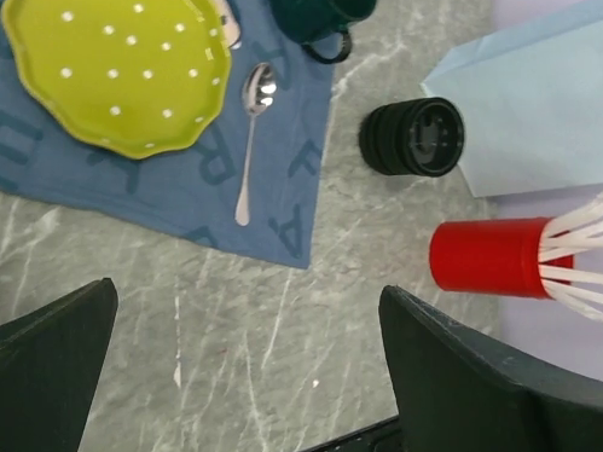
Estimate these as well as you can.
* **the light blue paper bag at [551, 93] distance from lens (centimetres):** 58.2
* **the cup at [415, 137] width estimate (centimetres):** 8.4
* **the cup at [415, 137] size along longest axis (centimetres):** 12.2
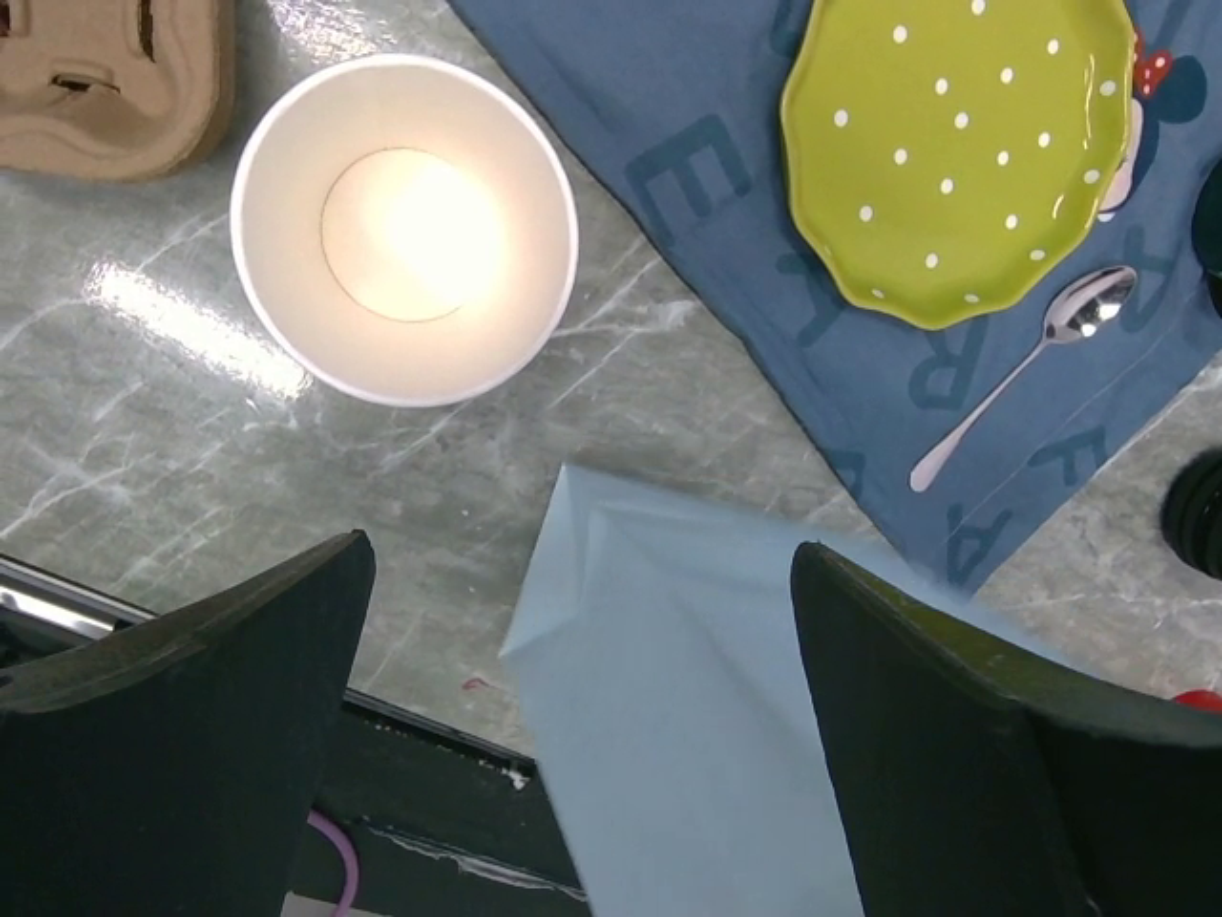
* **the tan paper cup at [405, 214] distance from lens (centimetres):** 26.8
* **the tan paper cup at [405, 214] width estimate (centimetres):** 8.7
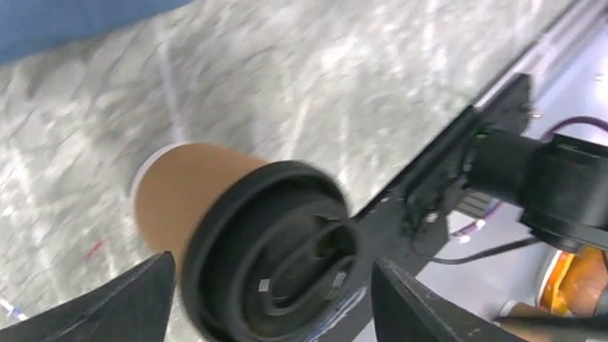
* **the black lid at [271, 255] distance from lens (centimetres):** 17.9
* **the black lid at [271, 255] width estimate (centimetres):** 8.0
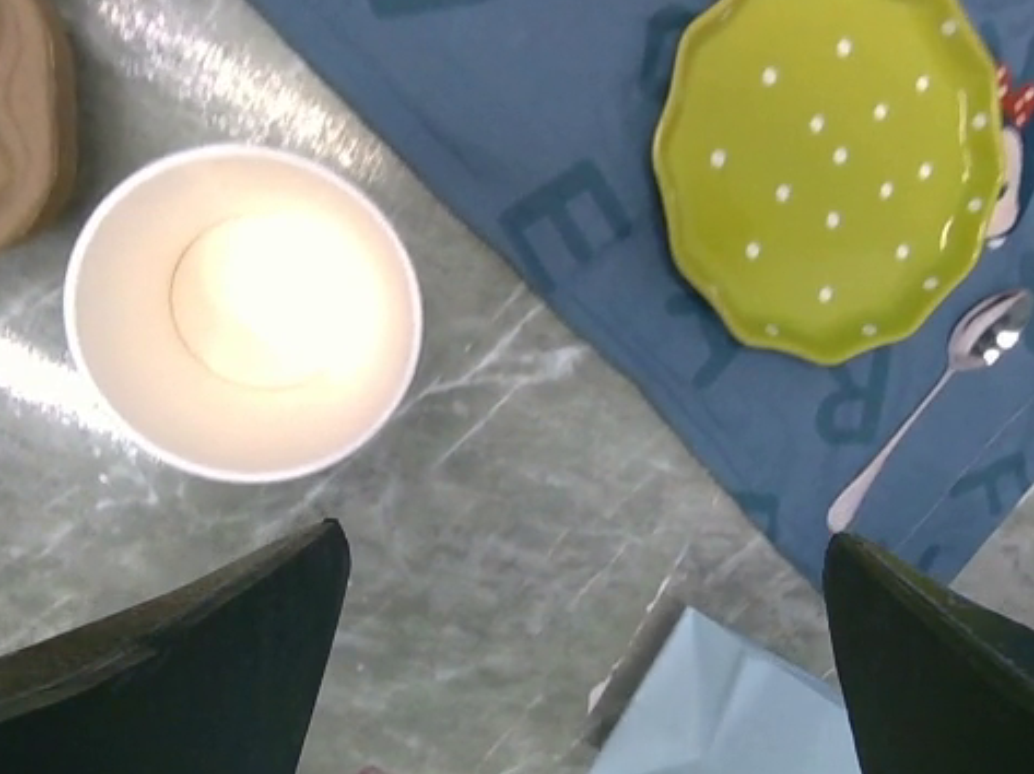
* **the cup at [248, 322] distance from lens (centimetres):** 30.1
